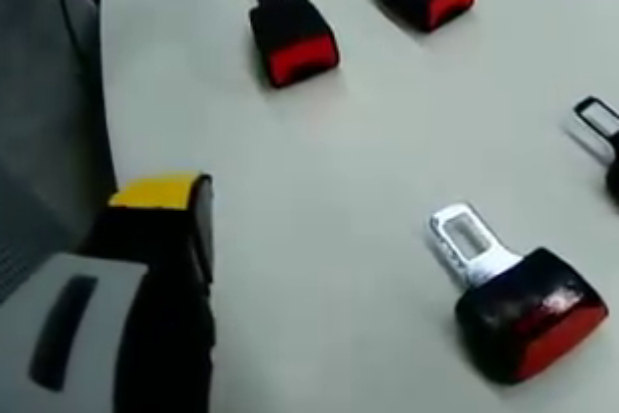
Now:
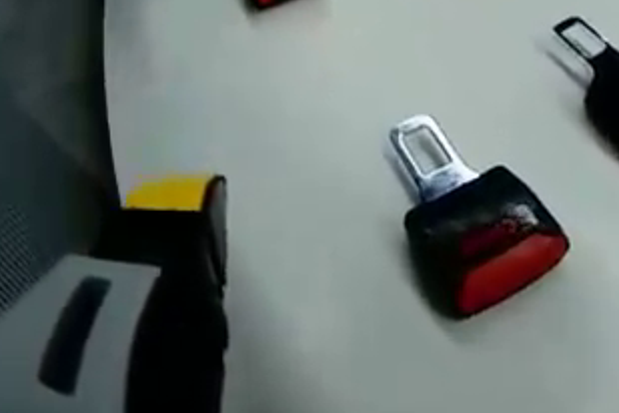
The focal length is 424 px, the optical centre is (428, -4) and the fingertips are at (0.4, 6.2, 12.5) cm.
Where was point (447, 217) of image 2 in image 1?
[502, 302]
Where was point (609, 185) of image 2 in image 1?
out of view
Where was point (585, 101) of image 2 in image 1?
[607, 178]
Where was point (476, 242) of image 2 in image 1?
[531, 321]
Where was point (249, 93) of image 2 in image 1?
[276, 181]
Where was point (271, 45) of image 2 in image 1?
[292, 129]
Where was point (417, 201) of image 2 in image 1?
[465, 288]
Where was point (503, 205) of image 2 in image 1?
[549, 284]
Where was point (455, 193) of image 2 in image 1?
[502, 277]
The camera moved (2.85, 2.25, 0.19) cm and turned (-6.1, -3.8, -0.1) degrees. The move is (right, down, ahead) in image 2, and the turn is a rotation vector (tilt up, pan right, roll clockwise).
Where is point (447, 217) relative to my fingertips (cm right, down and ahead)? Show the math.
Match in image 1: (502, 302)
Lens distortion: too large to triangulate
Depth ≈ 13.1 cm
Right of the camera ≈ 0.6 cm
Down from the camera ≈ 7.6 cm
From the fingertips = (right, down, depth) - fingertips = (0.6, 7.6, 13.1) - (0.4, 6.2, 12.5) = (0.2, 1.4, 0.6) cm
Between the fingers? maybe
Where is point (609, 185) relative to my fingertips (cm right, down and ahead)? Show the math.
Match in image 1: out of view, so can't triangulate
Depth ≈ 15.8 cm
Right of the camera ≈ 7.8 cm
Down from the camera ≈ 8.1 cm
From the fingertips = (right, down, depth) - fingertips = (7.8, 8.1, 15.8) - (0.4, 6.2, 12.5) = (7.4, 1.9, 3.3) cm
Between the fingers? no
